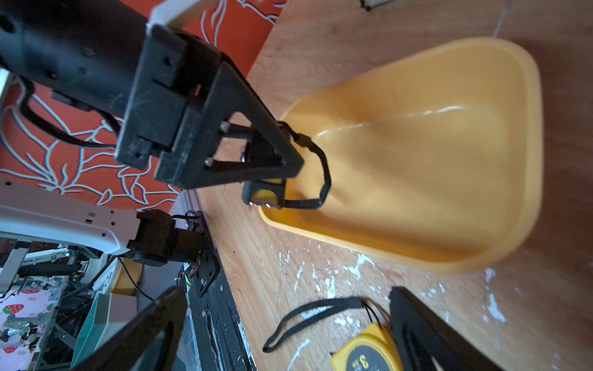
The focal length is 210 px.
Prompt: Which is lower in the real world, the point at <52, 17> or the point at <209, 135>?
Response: The point at <209, 135>.

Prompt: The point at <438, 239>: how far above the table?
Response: 0.0 centimetres.

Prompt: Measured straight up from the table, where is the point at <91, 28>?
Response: 24.7 centimetres.

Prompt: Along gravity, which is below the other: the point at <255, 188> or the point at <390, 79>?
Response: The point at <390, 79>.

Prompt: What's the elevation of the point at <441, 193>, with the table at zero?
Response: 0.0 centimetres.

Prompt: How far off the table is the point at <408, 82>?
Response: 4.5 centimetres.

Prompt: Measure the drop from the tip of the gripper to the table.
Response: 14.4 centimetres.

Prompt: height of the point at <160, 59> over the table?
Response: 21.9 centimetres.

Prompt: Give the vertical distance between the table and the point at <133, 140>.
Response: 21.6 centimetres.

